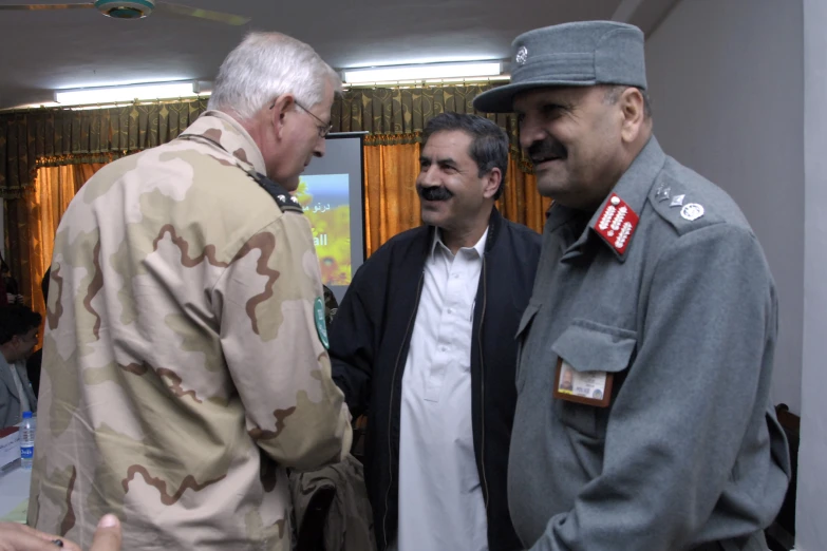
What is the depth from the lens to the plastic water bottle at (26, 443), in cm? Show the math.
Edges: (27, 411), (27, 468)
True size across the view ~ 19.3 cm
Size in pixels = 468 - 411 = 57 px
Focal length ~ 670 px
Depth = focal length * true size / size in pixels = 670 * 19.3 / 57 = 226.9 cm
